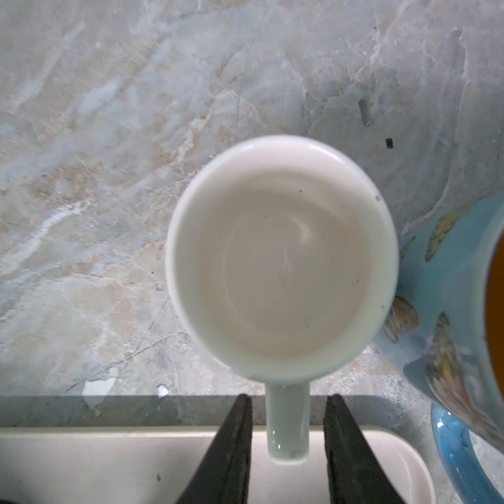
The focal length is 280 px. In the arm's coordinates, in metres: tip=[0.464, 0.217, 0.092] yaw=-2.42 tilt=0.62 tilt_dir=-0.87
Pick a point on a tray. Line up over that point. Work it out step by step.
Tray: at (47, 458)
Where the gripper would land: (283, 400)
Error right in the image ≈ -0.136 m
Error up in the image ≈ -0.051 m
Image right, in the arm's axes = (cos(yaw), sin(yaw)) = (cos(-2.42), sin(-2.42)) = (-0.751, -0.661)
Image up, in the arm's axes = (-sin(yaw), cos(yaw)) = (0.661, -0.751)
Move = error right · image right + error up · image up = -0.136 · (-0.751, -0.661) + (-0.051) · (0.661, -0.751) = (0.068, 0.128) m
New position = tip + move = (0.464, 0.217) + (0.068, 0.128) = (0.532, 0.345) m
Length of the move = √(0.068² + 0.128²) = 0.145 m
Lined up already (within 0.02 m)? 0.145 ≥ 0.02, so no
